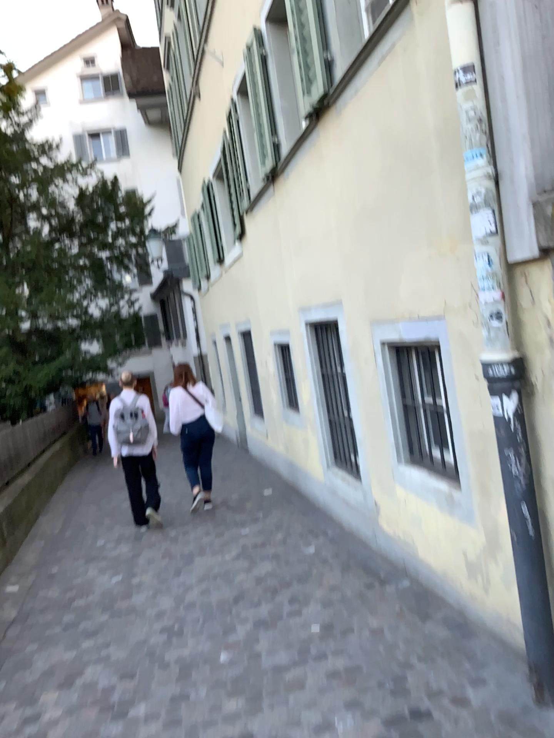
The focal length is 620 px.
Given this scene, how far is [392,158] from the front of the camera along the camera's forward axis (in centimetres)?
320

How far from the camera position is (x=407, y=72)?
2887 mm

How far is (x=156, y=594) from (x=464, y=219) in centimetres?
334

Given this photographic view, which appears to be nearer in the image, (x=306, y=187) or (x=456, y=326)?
(x=456, y=326)

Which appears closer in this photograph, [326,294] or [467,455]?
[467,455]

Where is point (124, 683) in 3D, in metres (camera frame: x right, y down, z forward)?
(-0.78, 1.66, 3.19)

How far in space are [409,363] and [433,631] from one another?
4.76 ft

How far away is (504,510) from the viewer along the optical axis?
7.97ft

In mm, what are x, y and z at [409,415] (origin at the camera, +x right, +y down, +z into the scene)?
(821, 332, 3795)

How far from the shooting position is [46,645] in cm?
389

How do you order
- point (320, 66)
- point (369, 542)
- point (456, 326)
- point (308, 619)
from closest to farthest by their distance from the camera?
point (456, 326)
point (308, 619)
point (320, 66)
point (369, 542)

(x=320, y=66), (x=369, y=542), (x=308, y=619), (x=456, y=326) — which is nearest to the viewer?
(x=456, y=326)

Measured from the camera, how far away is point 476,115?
227cm

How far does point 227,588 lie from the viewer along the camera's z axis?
425cm

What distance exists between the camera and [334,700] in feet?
8.71

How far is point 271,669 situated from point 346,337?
2.25 metres

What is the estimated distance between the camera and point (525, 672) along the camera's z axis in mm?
2514

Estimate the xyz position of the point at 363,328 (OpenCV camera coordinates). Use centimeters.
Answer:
(57, -21, 405)

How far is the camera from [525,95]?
2104 millimetres

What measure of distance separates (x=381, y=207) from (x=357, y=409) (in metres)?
1.55

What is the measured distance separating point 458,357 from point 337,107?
1893 mm

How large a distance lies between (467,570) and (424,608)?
0.41m
